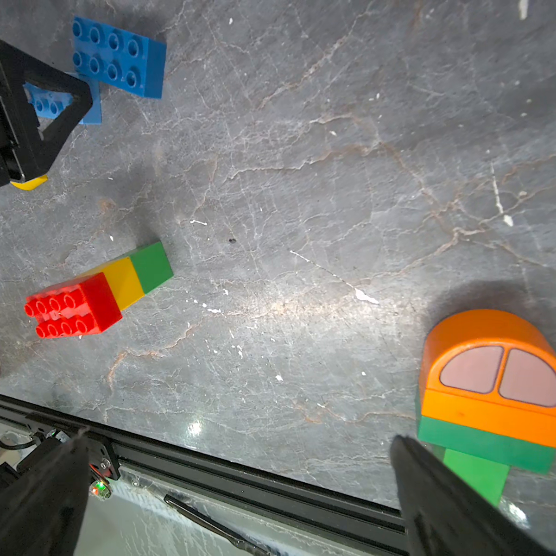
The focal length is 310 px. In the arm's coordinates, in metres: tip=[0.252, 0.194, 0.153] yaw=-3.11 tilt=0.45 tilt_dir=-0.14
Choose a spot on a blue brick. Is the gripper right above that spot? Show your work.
Blue brick: at (116, 56)
Where the gripper would land: (334, 278)
Error right in the image ~ -0.152 m
Error up in the image ~ 0.131 m
Image right, in the arm's axes = (cos(yaw), sin(yaw)) = (cos(-3.11), sin(-3.11)) = (-1.000, -0.032)
Image up, in the arm's axes = (-sin(yaw), cos(yaw)) = (0.032, -1.000)
Move = error right * image right + error up * image up = -0.152 * (-1.000, -0.032) + 0.131 * (0.032, -1.000) = (0.156, -0.126) m
Goal = tip + move = (0.252, 0.194) + (0.156, -0.126) = (0.408, 0.068) m
Distance to move = sqrt(0.156**2 + (-0.126)**2) = 0.201 m
Lined up (within 0.02 m)? 0.201 >= 0.02, so no
